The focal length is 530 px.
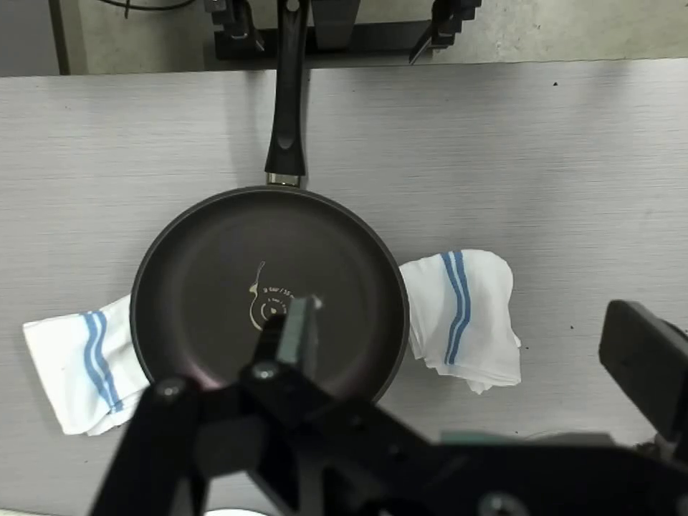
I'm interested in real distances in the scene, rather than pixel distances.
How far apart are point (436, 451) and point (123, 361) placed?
2.130ft

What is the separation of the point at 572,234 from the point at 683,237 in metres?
0.138

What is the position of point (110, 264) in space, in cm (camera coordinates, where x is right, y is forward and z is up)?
(-28.4, 64.9, -0.8)

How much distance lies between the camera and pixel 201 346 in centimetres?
66.0

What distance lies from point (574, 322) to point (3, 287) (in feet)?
2.327

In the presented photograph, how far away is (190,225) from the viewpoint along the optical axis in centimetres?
60.4

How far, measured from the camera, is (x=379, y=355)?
658 millimetres

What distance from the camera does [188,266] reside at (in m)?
0.634

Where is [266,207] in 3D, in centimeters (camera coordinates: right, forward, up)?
(-9.0, 61.3, 5.9)

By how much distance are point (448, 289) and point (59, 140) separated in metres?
0.489

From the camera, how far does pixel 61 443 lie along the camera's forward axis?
0.705 m

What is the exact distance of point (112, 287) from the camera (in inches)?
25.81

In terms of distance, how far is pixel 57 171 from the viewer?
623 mm

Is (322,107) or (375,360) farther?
(375,360)

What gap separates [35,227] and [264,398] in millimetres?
639

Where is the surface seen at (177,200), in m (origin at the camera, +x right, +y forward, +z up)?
(-0.197, 0.630, 0.068)

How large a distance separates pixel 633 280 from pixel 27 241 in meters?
0.741

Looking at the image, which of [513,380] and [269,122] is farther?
[513,380]

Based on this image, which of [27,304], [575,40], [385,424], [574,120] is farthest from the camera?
[575,40]

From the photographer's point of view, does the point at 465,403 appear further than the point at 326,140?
Yes

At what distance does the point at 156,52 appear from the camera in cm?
148.7

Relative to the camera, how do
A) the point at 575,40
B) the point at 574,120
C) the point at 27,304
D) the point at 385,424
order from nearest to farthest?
the point at 385,424, the point at 574,120, the point at 27,304, the point at 575,40

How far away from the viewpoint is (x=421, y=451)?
85mm
